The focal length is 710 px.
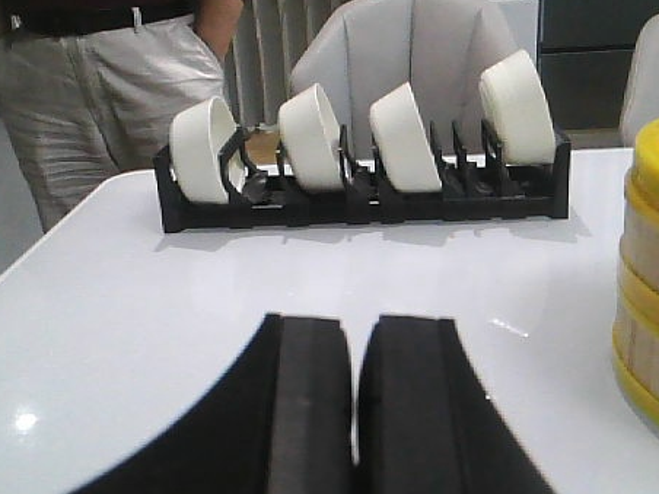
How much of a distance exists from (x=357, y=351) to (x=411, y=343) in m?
0.393

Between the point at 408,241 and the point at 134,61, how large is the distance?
2.632 ft

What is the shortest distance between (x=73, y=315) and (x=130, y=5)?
848 mm

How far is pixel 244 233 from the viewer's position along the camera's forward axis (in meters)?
0.709

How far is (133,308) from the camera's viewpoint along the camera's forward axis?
1.897 ft

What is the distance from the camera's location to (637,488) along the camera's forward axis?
1.188 ft

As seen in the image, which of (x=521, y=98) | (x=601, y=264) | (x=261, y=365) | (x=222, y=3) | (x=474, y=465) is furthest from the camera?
(x=222, y=3)

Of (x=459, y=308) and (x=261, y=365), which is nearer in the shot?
(x=261, y=365)

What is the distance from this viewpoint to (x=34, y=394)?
1.564 ft

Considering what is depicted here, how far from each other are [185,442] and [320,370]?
2.4cm

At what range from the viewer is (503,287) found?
1.867 feet

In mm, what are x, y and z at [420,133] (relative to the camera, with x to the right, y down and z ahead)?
(86, -107, 667)

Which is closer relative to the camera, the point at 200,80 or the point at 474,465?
the point at 474,465

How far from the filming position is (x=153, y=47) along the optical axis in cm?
127.7

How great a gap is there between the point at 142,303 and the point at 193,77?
0.811 metres

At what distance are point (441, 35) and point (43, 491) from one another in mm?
1281

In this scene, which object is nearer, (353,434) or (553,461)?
(353,434)

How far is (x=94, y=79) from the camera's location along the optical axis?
1.280 meters

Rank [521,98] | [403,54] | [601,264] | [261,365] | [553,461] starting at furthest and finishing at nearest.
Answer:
[403,54]
[521,98]
[601,264]
[553,461]
[261,365]

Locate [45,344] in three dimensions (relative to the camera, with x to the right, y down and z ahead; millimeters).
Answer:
(-205, 70, 536)

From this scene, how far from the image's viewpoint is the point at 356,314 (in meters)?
0.545

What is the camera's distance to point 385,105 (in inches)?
27.41

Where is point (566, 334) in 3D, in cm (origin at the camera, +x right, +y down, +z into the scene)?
(16.5, 6.1, 49.9)
